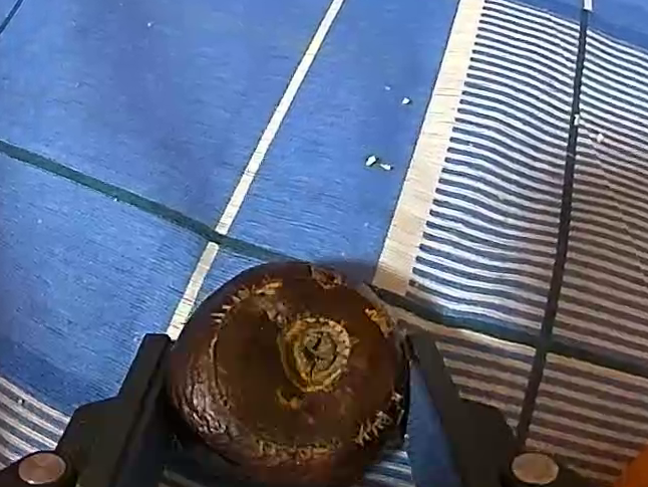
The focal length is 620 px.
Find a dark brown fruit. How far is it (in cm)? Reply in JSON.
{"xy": [285, 376], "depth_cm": 10.1}
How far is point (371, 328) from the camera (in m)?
0.108
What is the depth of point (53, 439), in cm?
11.1
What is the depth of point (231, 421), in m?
0.097
